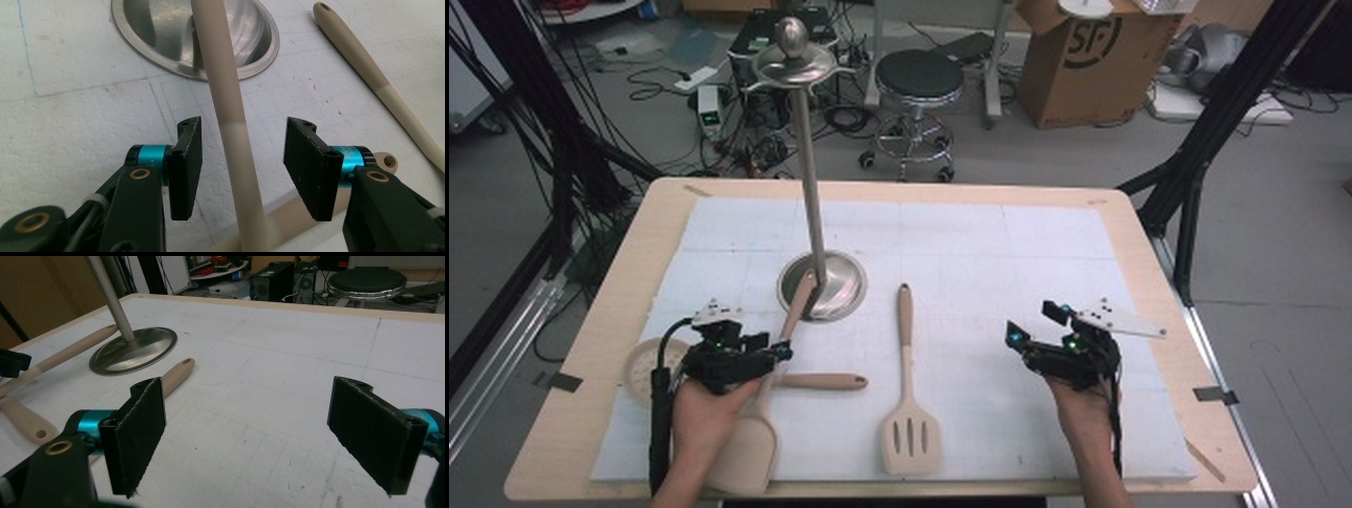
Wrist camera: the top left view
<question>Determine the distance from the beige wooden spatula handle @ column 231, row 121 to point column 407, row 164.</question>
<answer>18.2 centimeters</answer>
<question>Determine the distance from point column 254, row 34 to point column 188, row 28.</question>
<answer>6.1 centimeters</answer>
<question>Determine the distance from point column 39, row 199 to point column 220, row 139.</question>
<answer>9.9 centimeters</answer>
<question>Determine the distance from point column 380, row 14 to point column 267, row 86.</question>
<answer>25.8 centimeters</answer>
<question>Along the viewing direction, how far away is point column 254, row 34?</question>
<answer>20.6 centimeters</answer>
